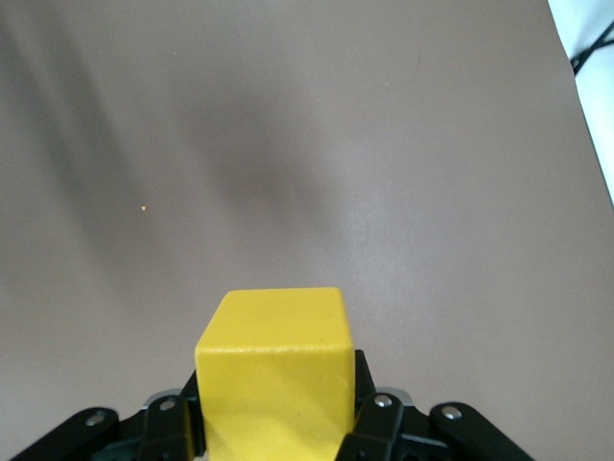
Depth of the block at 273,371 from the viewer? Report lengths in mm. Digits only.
116
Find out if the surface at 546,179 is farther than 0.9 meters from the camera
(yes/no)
no
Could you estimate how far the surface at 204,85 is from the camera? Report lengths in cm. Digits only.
39.9
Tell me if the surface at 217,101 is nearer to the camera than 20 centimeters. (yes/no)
no
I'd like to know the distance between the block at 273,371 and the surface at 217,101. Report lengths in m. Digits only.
0.350
